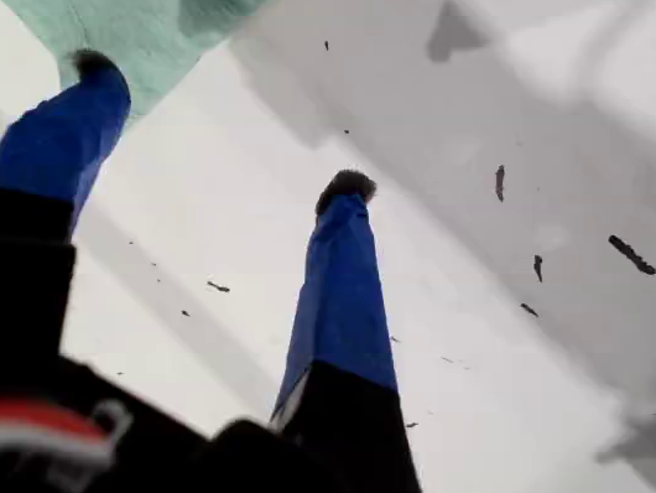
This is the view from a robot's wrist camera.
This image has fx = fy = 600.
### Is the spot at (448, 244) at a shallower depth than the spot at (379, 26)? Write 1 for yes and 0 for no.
0

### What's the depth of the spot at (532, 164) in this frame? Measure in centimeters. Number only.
15.6

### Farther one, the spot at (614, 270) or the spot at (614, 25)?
spot at (614, 270)

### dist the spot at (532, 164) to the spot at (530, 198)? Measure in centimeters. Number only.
1.0

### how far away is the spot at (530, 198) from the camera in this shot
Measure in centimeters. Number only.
16.1

